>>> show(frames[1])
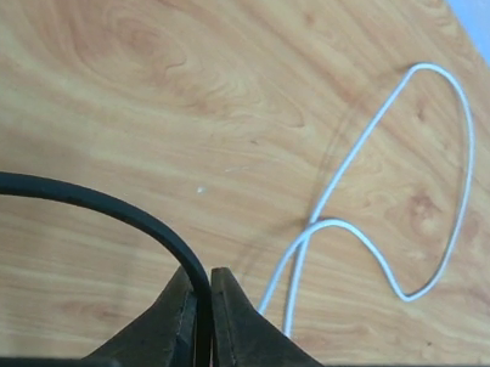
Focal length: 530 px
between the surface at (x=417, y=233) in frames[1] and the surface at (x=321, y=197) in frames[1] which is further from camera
The surface at (x=417, y=233) in frames[1]
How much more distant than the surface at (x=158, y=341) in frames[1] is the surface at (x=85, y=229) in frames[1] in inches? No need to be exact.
4 inches
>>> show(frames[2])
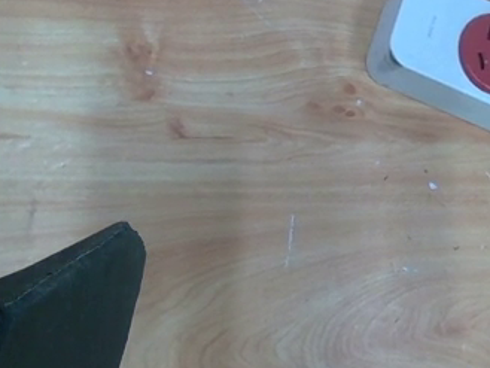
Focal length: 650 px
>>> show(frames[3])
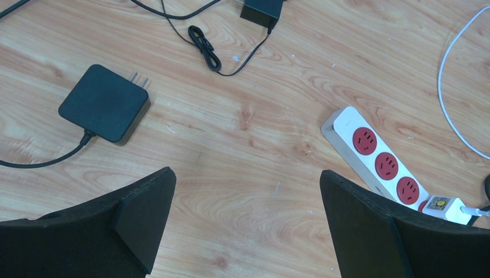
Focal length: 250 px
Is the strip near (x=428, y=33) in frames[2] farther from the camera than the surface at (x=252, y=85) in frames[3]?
No
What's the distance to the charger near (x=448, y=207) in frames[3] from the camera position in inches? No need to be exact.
12 inches
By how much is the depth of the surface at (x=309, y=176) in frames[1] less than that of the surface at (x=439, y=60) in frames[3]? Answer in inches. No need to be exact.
5 inches
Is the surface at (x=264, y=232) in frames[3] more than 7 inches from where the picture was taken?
Yes
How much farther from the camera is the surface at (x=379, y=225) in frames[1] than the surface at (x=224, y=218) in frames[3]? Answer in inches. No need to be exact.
3 inches
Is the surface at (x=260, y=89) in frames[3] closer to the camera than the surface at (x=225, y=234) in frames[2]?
No
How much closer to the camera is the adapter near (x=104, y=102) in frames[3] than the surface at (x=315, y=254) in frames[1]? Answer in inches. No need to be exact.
2 inches
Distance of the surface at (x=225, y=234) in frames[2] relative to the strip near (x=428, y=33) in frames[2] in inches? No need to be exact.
5 inches
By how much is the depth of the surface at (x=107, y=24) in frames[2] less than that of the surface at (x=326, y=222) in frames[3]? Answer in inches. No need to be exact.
2 inches
